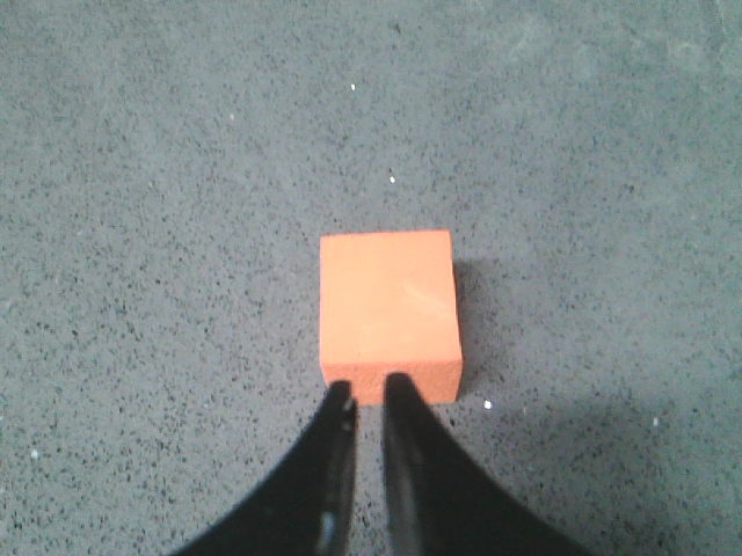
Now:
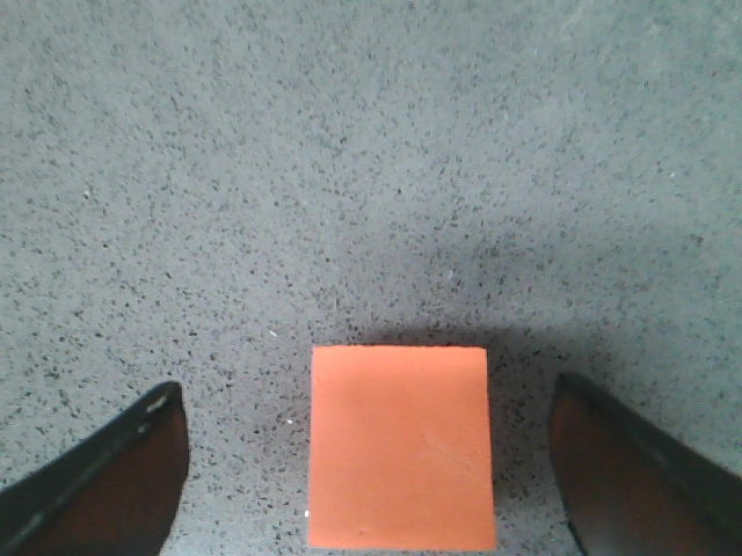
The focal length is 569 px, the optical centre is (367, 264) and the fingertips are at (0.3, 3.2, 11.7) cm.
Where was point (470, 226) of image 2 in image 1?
[446, 190]
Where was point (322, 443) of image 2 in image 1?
[330, 298]
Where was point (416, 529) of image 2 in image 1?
[401, 349]
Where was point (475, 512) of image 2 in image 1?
[445, 335]
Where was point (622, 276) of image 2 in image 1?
[570, 217]
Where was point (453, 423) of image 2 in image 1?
[426, 279]
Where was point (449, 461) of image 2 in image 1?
[423, 304]
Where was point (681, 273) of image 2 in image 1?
[618, 213]
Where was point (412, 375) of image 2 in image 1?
[394, 251]
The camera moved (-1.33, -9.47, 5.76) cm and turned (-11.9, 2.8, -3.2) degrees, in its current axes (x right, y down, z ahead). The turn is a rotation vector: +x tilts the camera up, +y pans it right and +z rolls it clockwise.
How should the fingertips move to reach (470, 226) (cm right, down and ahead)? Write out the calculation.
In image 1: (446, 190)
Lens distortion: small
Without the rotation = (446, 190) rotated by (11.9, -2.8, 3.2) degrees = (429, 70)
Shift in y = 70 - 226 = -156 px
Pixels from centre = 70 - 264 = -194 px
Depth = (focal length × move down - pixels from centre × move ahead) / shift = (569 × (-9.47) - (-194) × 5.76) / (-156) = (-5388.43 - (-1117.44)) / (-156) = -4270.99 / (-156) = 27.4 cm
Right of the camera = (x - centre x) × depth / focal length = (470 - 367) × 27.4 / 569 = 5.0 cm
Down from the camera = (y - centre y) × depth / focal length = (226 - 264) × 27.4 / 569 = -1.8 cm
Offset = (right, down, depth) - fingertips = (5.0, -1.8, 27.4) - (0.3, 3.2, 11.7) = (4.7, -5.0, 15.7) cm
Would the fingertips close on that exact spot? no
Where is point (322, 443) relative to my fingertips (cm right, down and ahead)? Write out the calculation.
In image 1: (330, 298)
Lens distortion: small
Without the rotation = (330, 298) rotated by (11.9, -2.8, 3.2) degrees = (303, 176)
Shift in y = 176 - 443 = -267 px
Pixels from centre = 176 - 264 = -88 px
Depth = (focal length × move down - pixels from centre × move ahead) / shift = (569 × (-9.47) - (-88) × 5.76) / (-267) = (-5388.43 - (-506.88)) / (-267) = -4881.55 / (-267) = 18.3 cm
Right of the camera = (x - centre x) × depth / focal length = (322 - 367) × 18.3 / 569 = -1.4 cm
Down from the camera = (y - centre y) × depth / focal length = (443 - 264) × 18.3 / 569 = 5.8 cm
Offset = (right, down, depth) - fingertips = (-1.4, 5.8, 18.3) - (0.3, 3.2, 11.7) = (-1.7, 2.6, 6.6) cm
Would the fingertips close on that exact spot? no
